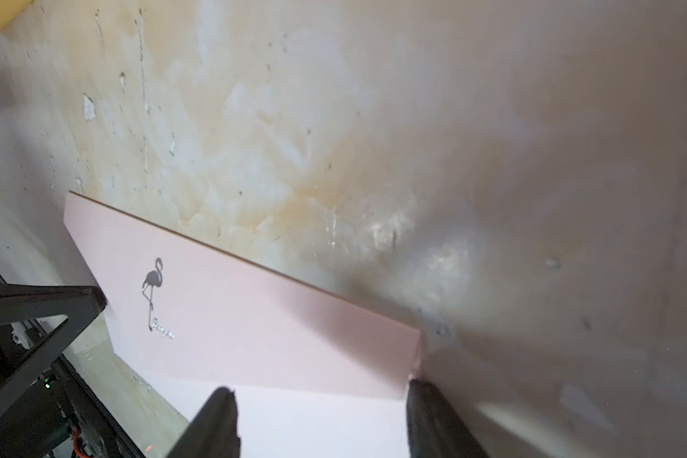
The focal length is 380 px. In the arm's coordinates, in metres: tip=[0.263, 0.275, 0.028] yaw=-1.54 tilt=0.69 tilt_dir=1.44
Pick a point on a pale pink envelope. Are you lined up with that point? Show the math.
Pale pink envelope: pixel (211, 322)
Spot straight below the gripper: (362, 365)
Offset right in the image ≈ -0.074 m
Offset up in the image ≈ -0.023 m (as if seen from straight overhead; perspective puts the point's pixel above the landing spot)
Image right, in the arm's axes = (cos(yaw), sin(yaw)) = (cos(-1.54), sin(-1.54)) = (0.031, -1.000)
Image up, in the arm's axes = (-sin(yaw), cos(yaw)) = (1.000, 0.031)
Move = offset right · image right + offset up · image up = -0.074 · (0.031, -1.000) + (-0.023) · (1.000, 0.031) = (-0.025, 0.073) m
Goal = tip + move = (0.263, 0.275) + (-0.025, 0.073) = (0.238, 0.348) m
Length of the move = √((-0.025)² + 0.073²) = 0.077 m
Lined up (within 0.02 m)? 0.077 ≥ 0.02, so no
